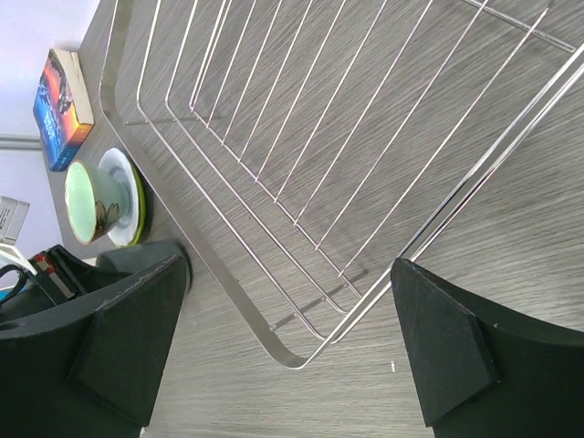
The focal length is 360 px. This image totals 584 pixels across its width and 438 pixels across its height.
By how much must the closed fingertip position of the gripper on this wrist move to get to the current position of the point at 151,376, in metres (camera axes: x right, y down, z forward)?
(-0.043, 0.033, -0.035)

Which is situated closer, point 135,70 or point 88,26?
point 135,70

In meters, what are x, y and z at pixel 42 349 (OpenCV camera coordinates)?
(-0.046, 0.024, 0.064)

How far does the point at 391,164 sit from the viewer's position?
0.268 meters

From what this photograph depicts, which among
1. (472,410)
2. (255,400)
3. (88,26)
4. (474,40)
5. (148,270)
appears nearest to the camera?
(472,410)

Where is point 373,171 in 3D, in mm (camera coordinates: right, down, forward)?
(63, -37, 279)

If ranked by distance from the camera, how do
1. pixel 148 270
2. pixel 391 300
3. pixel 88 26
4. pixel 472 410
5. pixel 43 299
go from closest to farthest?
pixel 472 410
pixel 148 270
pixel 391 300
pixel 43 299
pixel 88 26

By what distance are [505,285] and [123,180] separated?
0.498 m

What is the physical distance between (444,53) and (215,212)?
283 millimetres

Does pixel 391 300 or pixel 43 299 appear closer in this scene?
pixel 391 300

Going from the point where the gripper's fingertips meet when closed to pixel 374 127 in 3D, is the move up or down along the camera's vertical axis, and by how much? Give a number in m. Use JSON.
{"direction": "up", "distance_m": 0.088}

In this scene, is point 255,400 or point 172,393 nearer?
point 255,400

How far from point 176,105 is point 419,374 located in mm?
427

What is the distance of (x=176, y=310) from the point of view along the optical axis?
138 mm

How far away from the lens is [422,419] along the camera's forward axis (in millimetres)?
274

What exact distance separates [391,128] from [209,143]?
0.738 feet

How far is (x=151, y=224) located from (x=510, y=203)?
0.460 m

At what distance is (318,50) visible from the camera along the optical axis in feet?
0.986

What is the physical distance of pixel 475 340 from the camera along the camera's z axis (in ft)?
0.263

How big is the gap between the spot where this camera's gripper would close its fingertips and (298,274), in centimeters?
19.6

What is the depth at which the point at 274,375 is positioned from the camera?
0.381m

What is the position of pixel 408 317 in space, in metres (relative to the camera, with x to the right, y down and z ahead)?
(0.041, 0.035, 0.126)

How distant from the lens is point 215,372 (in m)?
0.454

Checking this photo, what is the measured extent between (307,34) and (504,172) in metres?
0.196

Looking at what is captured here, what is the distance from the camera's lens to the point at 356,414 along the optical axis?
1.033 ft

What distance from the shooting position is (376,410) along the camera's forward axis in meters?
0.300

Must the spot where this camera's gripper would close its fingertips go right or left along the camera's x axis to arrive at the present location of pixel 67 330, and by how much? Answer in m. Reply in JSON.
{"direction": "left", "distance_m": 0.043}
